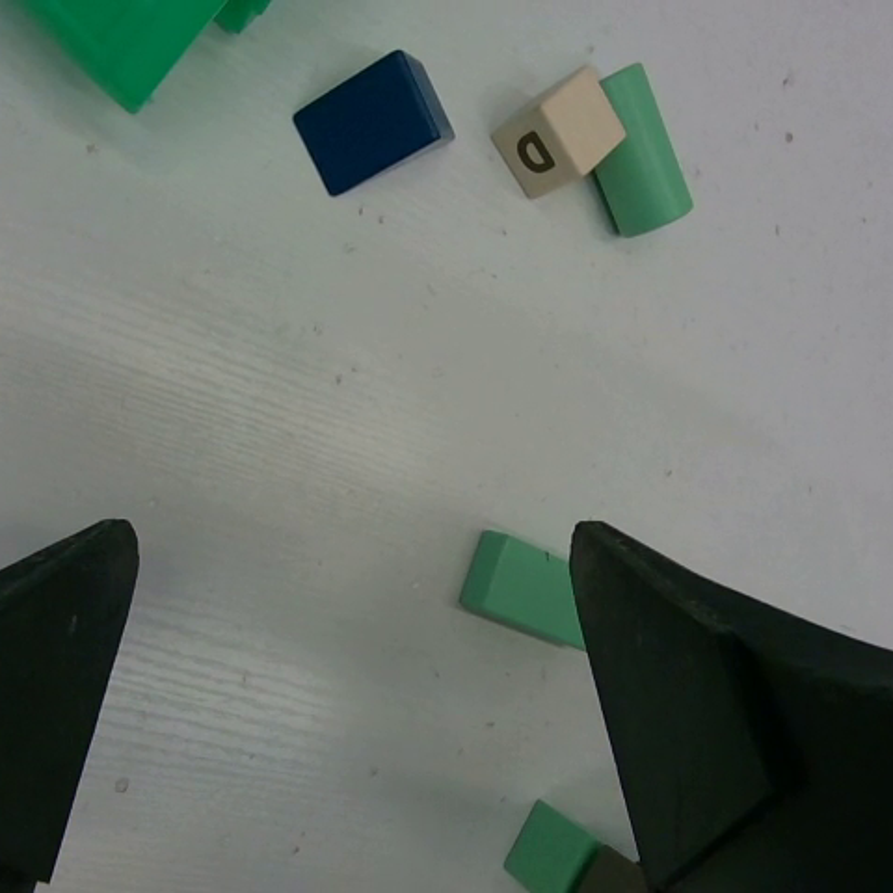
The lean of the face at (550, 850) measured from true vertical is 5 degrees.
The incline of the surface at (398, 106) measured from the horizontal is 43 degrees.
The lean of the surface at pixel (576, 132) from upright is 88 degrees.
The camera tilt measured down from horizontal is 58 degrees.
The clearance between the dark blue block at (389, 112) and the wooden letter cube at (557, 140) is 3.1 centimeters.
